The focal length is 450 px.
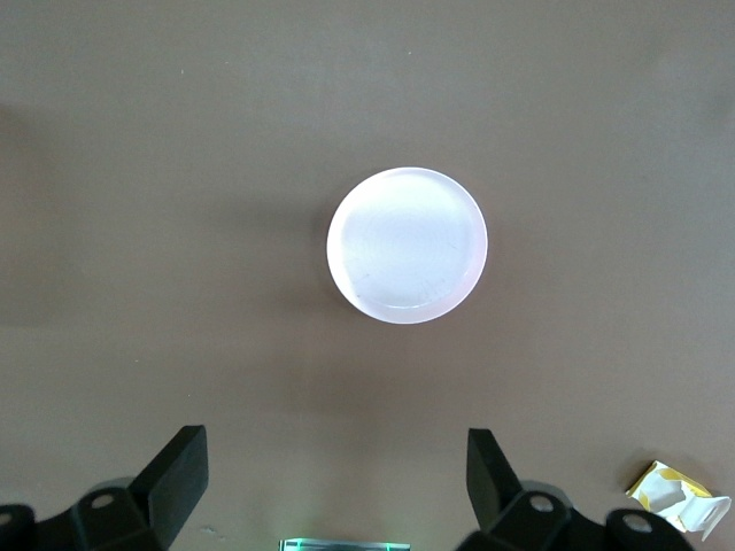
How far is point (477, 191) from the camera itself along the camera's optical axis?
0.509 metres

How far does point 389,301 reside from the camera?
53.7 cm

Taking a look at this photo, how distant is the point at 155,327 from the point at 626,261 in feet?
1.912

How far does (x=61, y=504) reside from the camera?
61.8 centimetres

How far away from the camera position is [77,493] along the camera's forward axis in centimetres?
61.3

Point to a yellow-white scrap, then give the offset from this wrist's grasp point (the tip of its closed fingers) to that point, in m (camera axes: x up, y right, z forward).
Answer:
(678, 491), offset (-0.244, 0.447, 0.460)

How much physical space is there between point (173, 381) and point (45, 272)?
197mm

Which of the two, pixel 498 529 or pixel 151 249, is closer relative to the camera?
pixel 498 529

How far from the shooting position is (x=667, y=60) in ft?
1.555

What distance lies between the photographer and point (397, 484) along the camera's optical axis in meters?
0.627

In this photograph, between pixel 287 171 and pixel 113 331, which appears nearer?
pixel 287 171

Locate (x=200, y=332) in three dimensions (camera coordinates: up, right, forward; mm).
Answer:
(-68, -210, 548)

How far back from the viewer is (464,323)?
0.556m

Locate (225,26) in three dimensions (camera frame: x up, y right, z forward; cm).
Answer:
(25.6, -14.8, 45.0)

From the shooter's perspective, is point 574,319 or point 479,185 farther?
point 574,319

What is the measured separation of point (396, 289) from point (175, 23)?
14.48 inches

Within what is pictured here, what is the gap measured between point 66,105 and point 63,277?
0.195m

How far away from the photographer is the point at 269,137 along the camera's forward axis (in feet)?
1.585
